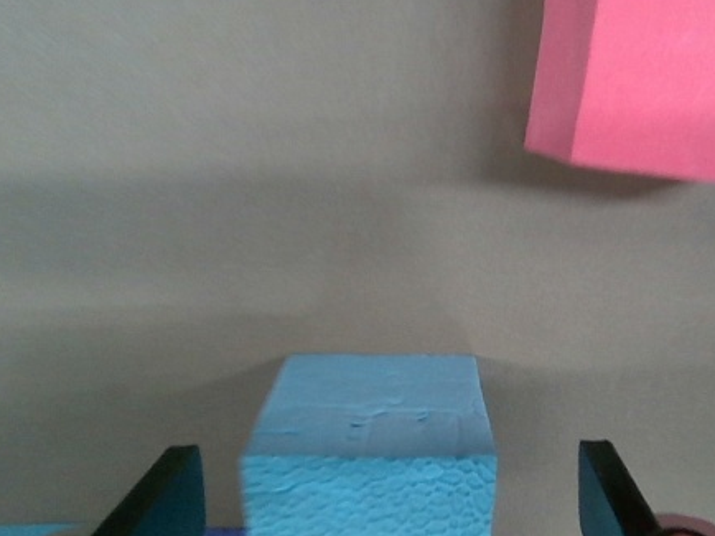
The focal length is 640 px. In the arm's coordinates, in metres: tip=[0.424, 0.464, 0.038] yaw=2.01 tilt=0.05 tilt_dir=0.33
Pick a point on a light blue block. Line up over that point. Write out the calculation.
Light blue block: at (368, 485)
Spot straight below the gripper: (391, 454)
Offset right in the image ≈ -0.004 m
Offset up in the image ≈ 0.003 m
Image right, in the arm's axes = (cos(yaw), sin(yaw)) = (cos(2.01), sin(2.01)) = (-0.425, 0.905)
Image up, in the arm's axes = (-sin(yaw), cos(yaw)) = (-0.905, -0.425)
Move = offset right × image right + offset up × image up = -0.004 × (-0.425, 0.905) + 0.003 × (-0.905, -0.425) = (-0.001, -0.005) m
Goal = tip + move = (0.424, 0.464) + (-0.001, -0.005) = (0.423, 0.459) m
Distance to move = √((-0.001)² + (-0.005)²) = 0.005 m
Lined up already (within 0.02 m)? 0.005 < 0.02, so yes
